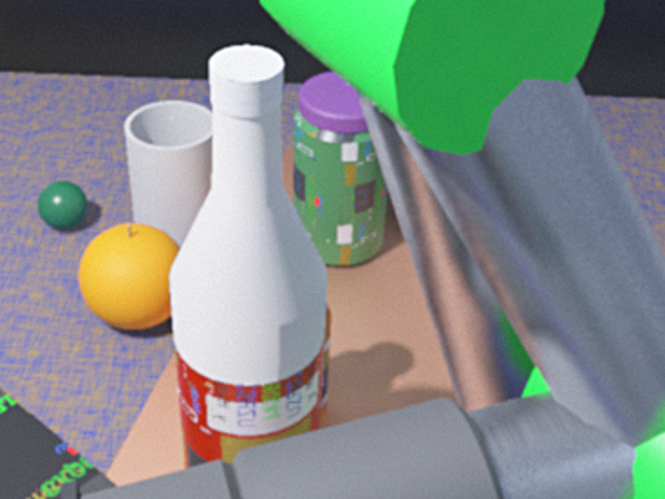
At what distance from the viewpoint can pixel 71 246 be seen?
793 mm

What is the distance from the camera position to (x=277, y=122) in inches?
16.80

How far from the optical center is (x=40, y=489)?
0.597 meters

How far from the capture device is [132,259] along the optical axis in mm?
680

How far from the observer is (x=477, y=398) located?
40.9 centimetres

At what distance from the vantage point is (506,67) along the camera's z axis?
26.7 cm

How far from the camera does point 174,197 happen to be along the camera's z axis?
765 millimetres

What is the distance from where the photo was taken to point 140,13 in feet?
3.430

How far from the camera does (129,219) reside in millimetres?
824
